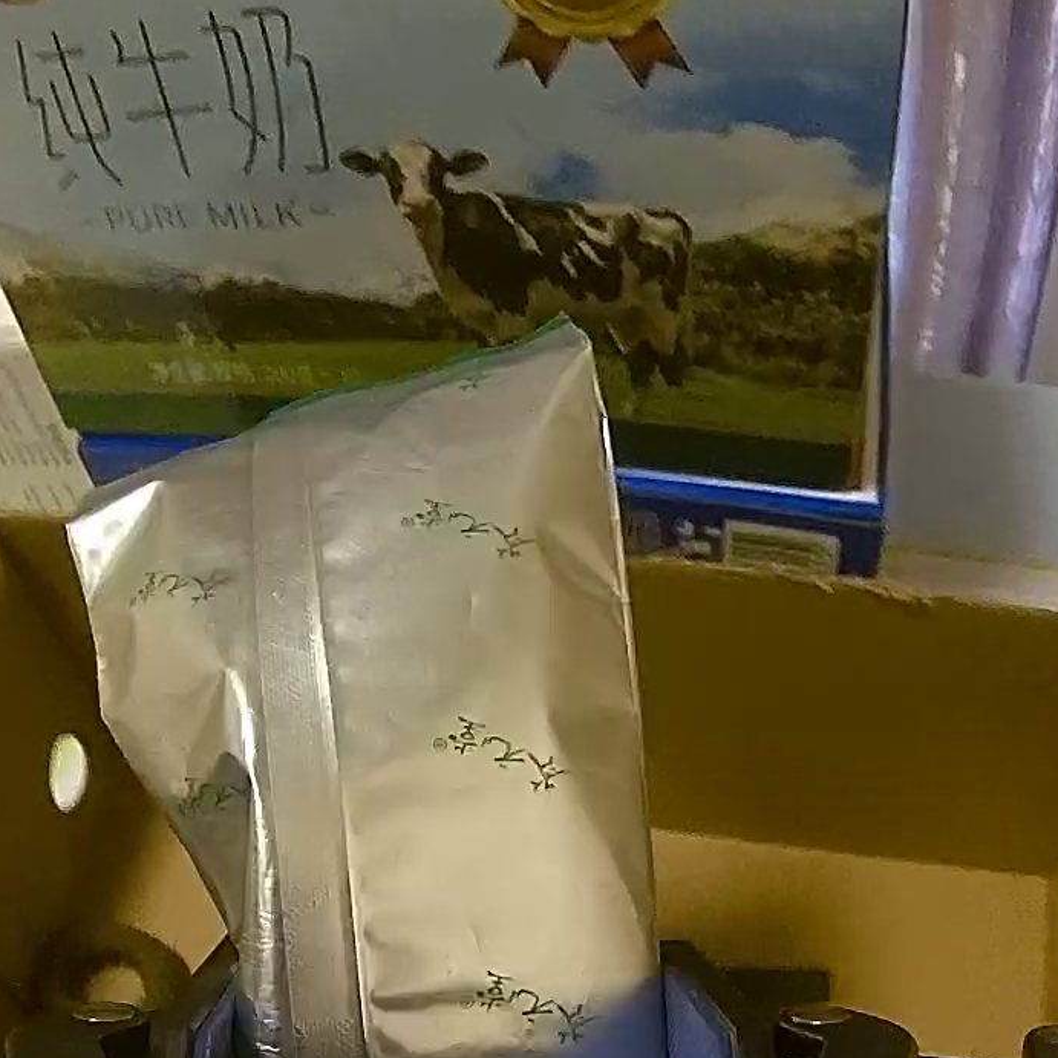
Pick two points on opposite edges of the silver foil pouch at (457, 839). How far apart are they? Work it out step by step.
True span ~ 5.0 cm
Edges: (203, 877), (645, 812)
Apparent span = sqrt((645 - 203)**2 + (877 - 812)**2) = 447 px
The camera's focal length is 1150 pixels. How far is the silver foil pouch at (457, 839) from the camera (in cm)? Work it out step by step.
Depth = focal length * true span / apparent span = 1150 * 5.0 / 447 = 12.9 cm
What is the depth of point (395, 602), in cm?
12.8
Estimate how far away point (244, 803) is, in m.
0.121
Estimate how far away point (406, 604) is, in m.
0.128
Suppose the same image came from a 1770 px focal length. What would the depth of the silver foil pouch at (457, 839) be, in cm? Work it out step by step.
Depth = focal length * true span / apparent span = 1770 * 5.0 / 447 = 19.8 cm
